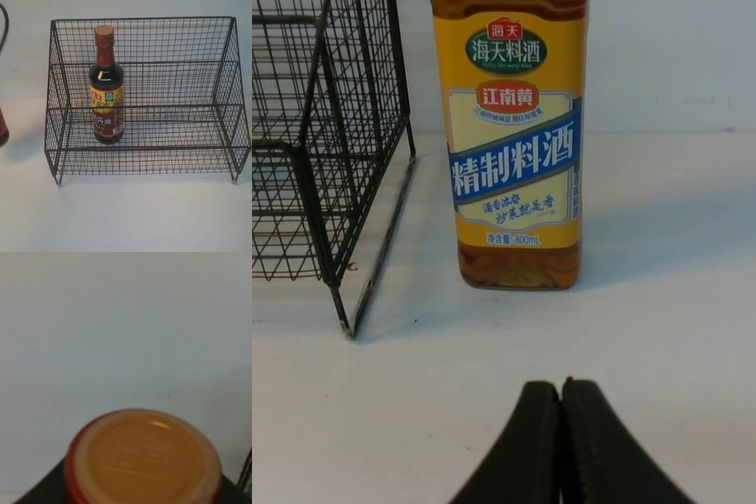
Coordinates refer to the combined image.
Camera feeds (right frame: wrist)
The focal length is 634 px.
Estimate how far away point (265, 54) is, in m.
0.54
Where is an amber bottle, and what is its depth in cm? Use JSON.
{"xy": [516, 139], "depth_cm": 33.0}
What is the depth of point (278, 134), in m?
0.56
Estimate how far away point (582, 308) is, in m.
0.38
